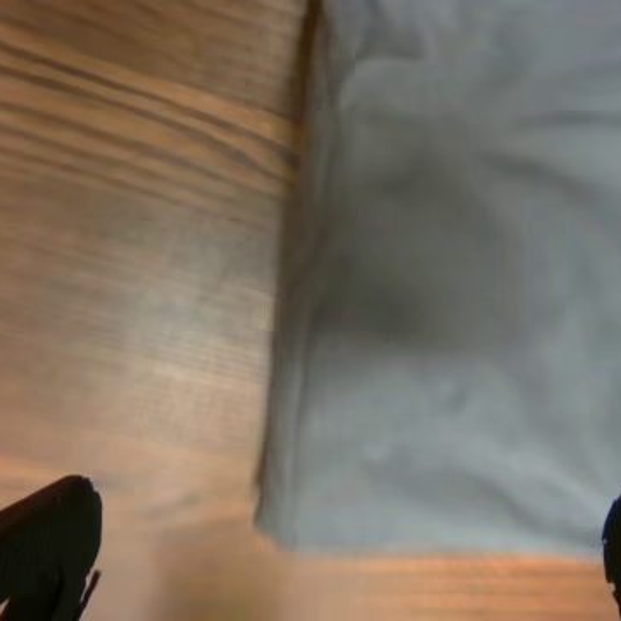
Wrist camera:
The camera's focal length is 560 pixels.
### The gripper must shift which way to line up with the grey cloth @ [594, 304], left or right?
Right.

### how far till the fingertips are even with the grey cloth
Give it in inches. A rough figure will do.
4in.

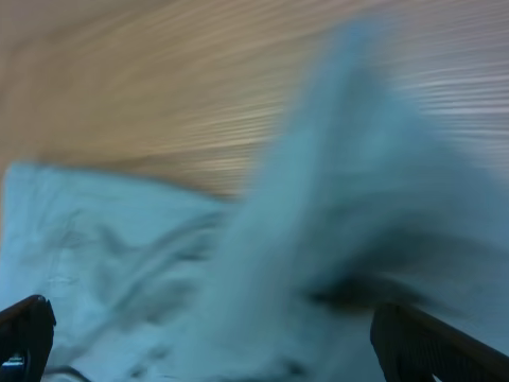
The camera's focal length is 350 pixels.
### The gripper must shift which way to line up with the light-blue garment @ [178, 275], left or right?
Left.

### how far till the fingertips are even with the light-blue garment
Give it in inches. A rough figure will do.
7in.

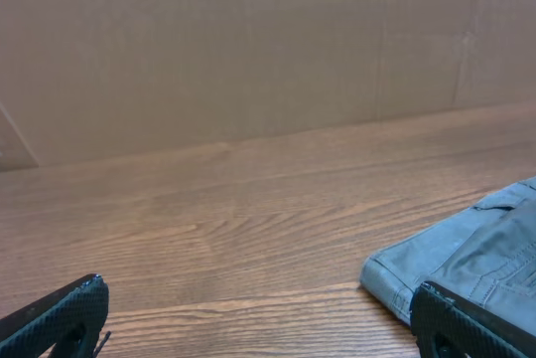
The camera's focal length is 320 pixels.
### The gripper must shift which way to line up with the trousers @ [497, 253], left or right?
Right.

### how far till the fingertips are even with the trousers
Give it in inches. A rough figure will do.
7in.

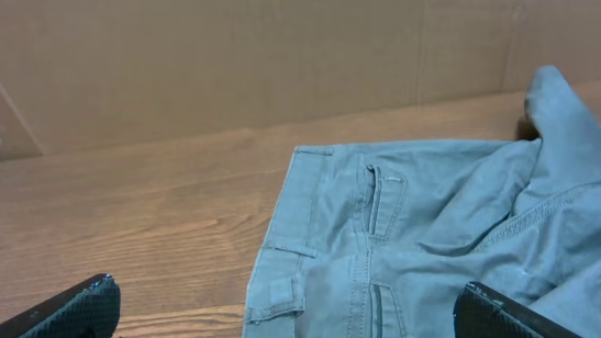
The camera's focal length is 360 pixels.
### The gripper must shift which way to line up with the light-blue garment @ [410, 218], left or right?
Right.

### how far till the fingertips are even with the light-blue garment
Give it in inches. A rough figure will do.
9in.

